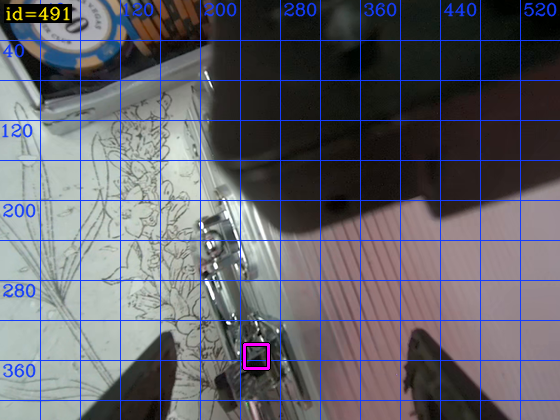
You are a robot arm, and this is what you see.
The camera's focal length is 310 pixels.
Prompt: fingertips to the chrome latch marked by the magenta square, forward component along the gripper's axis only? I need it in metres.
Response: 0.009 m.

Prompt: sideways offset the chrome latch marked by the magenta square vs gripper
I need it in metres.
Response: Left 0.014 m.

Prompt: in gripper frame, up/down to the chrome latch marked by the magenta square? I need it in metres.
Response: Down 0.016 m.

